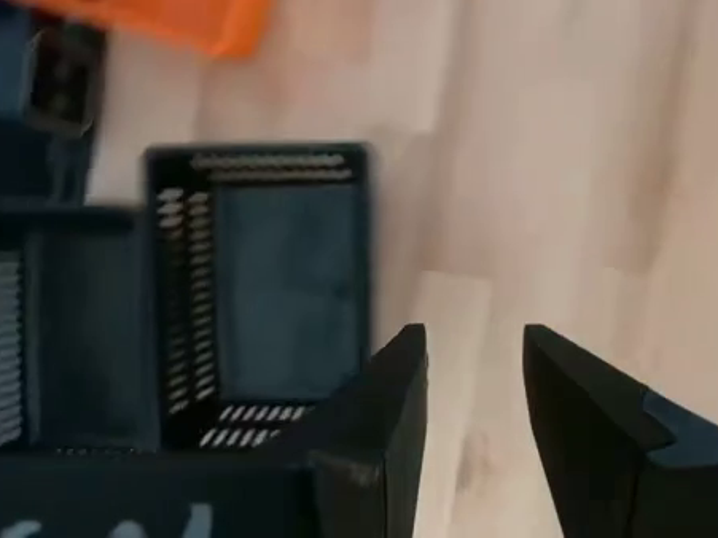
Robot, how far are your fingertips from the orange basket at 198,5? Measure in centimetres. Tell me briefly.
About 28.5 centimeters from the orange basket at 198,5.

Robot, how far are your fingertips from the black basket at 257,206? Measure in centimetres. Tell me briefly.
About 22.8 centimeters from the black basket at 257,206.

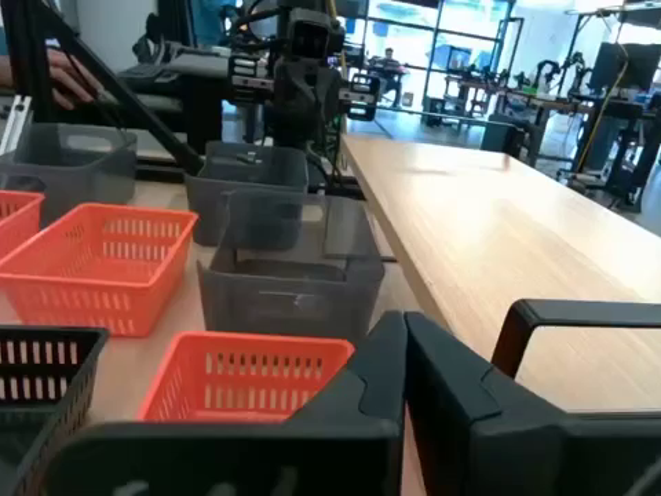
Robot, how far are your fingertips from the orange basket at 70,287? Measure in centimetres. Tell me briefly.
About 31.3 centimeters from the orange basket at 70,287.

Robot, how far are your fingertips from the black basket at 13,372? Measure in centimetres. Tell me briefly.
About 28.8 centimeters from the black basket at 13,372.

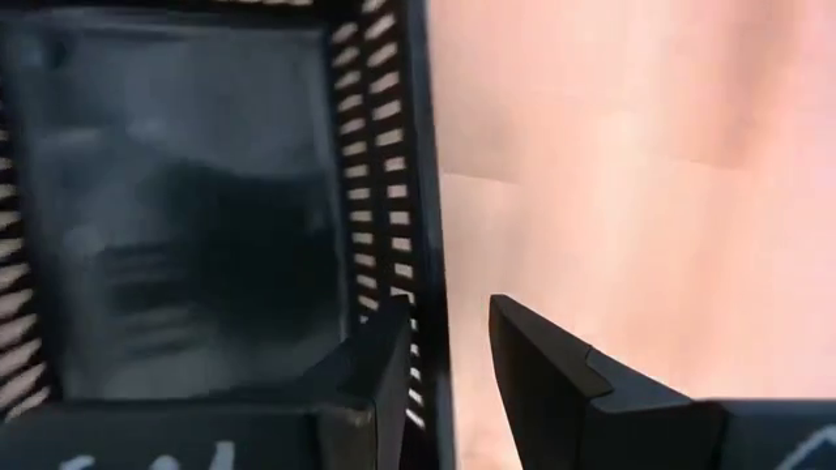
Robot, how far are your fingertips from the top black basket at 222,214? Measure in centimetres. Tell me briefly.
About 8.0 centimeters from the top black basket.

